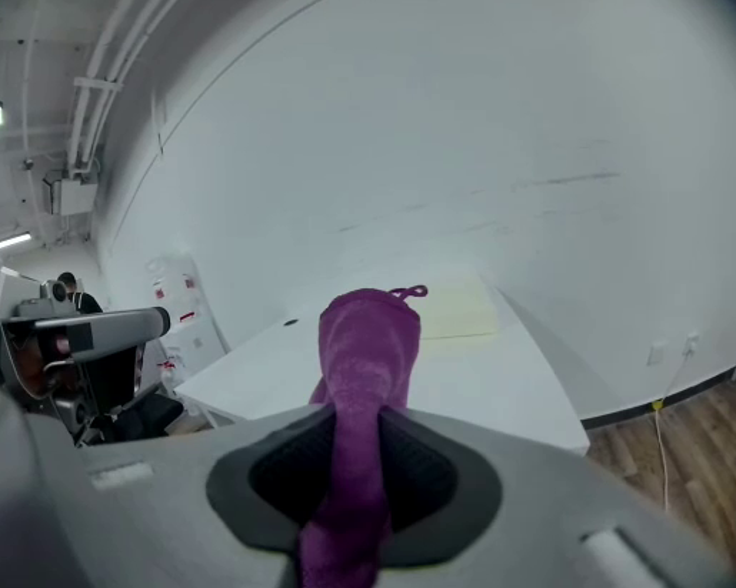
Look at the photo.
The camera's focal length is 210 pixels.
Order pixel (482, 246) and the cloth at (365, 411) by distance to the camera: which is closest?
The cloth at (365, 411)
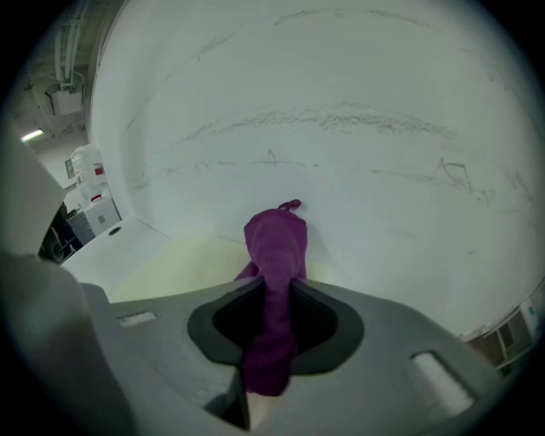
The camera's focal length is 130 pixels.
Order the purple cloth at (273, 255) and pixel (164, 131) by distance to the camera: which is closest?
The purple cloth at (273, 255)
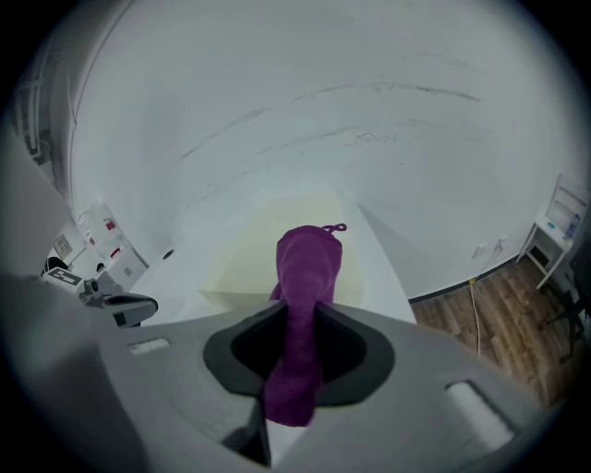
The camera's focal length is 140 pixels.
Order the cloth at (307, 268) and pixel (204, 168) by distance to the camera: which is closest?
The cloth at (307, 268)
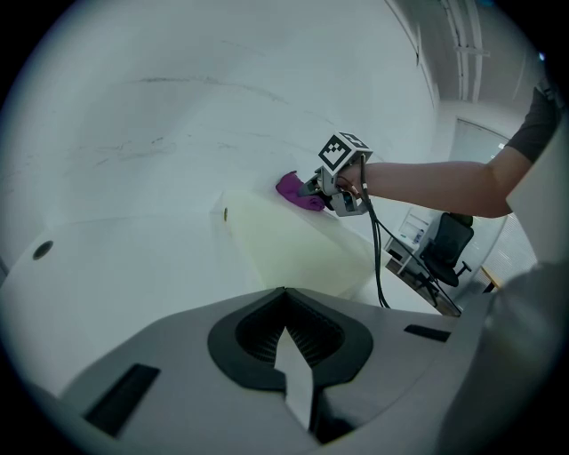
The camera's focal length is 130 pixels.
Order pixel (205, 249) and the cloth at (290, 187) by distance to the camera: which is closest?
Pixel (205, 249)
